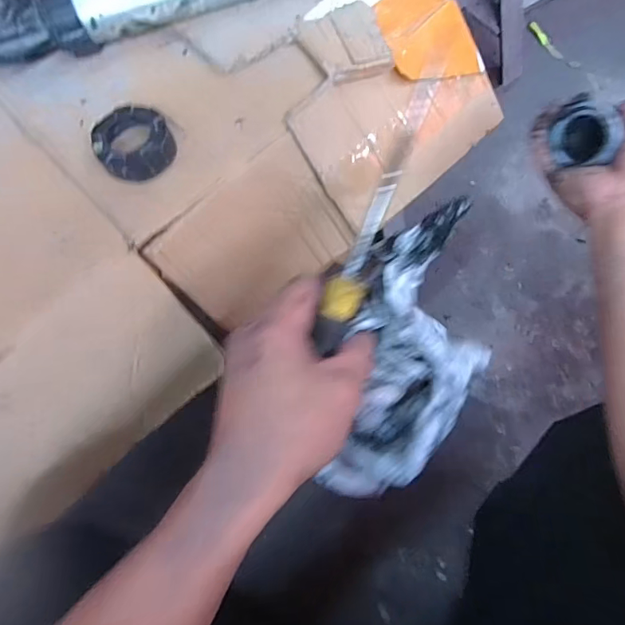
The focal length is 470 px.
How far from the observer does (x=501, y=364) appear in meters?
0.704

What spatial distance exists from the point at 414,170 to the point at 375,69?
0.349 feet

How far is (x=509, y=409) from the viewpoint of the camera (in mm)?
682

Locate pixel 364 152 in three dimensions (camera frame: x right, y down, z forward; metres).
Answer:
(0.052, -0.159, 0.451)

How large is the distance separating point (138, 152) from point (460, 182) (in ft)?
1.910

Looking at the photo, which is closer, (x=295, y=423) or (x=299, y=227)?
(x=295, y=423)

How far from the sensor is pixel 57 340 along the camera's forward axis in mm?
392

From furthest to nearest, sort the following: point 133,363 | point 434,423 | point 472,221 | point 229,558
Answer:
point 472,221
point 133,363
point 434,423
point 229,558

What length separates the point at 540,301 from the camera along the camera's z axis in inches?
28.31

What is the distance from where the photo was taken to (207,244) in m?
0.440

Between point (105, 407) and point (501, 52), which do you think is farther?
point (501, 52)

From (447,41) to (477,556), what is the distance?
19.77 inches

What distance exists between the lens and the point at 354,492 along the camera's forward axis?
0.377 m

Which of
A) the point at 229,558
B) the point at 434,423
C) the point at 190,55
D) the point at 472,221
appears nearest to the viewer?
the point at 229,558

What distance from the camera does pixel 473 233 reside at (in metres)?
0.766

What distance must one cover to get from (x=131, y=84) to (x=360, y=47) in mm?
227

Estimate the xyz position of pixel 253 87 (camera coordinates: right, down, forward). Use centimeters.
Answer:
(-5.7, -21.8, 44.2)

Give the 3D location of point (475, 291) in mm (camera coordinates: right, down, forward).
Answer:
(261, -35, 732)

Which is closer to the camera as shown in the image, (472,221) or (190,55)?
(190,55)

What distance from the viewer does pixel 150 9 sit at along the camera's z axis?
0.440 m

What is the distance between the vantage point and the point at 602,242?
0.324 m

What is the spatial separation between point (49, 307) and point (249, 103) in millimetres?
250

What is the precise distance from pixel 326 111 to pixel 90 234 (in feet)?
0.773
